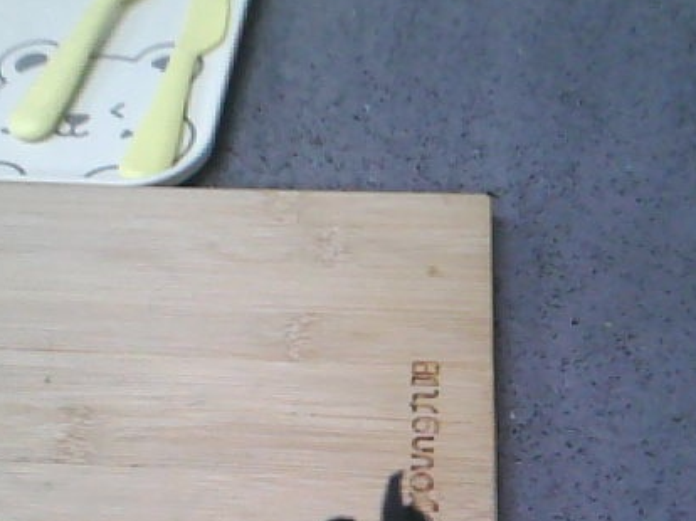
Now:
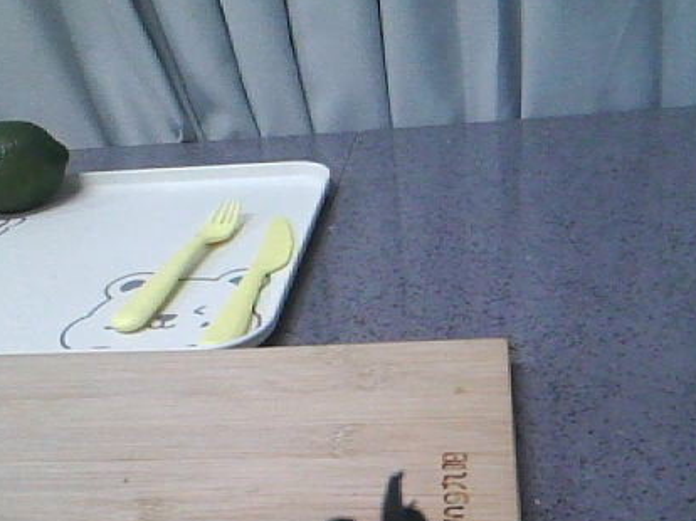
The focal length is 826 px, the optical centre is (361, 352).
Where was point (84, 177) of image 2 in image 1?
out of view
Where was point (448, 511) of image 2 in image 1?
[416, 443]
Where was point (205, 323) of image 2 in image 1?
[127, 132]
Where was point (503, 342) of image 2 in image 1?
[485, 200]
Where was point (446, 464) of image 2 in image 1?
[415, 378]
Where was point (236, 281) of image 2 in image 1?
[160, 65]
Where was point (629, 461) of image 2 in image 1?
[615, 363]
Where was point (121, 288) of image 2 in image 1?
[17, 65]
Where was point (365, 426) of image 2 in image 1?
[325, 316]
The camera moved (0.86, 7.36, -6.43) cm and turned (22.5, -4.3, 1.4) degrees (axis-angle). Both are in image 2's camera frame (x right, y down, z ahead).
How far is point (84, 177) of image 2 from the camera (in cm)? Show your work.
In image 1: out of view, so can't triangulate
Estimated depth: about 66.8 cm
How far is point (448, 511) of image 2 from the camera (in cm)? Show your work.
In image 1: (416, 443)
Lens distortion: small
Without the rotation = (416, 443) rotated by (-22.5, 4.3, -1.4) degrees = (498, 806)
Disparity in y = 806 - 511 = 295 px
Pixels from centre = 806 - 352 = 454 px
Depth = (focal length * move down - pixels from centre * move ahead) / disparity = (826 * 7.36 - 454 * (-6.43)) / 295 = (6079.36 - (-2919.22)) / 295 = 8998.58 / 295 = 30.5 cm
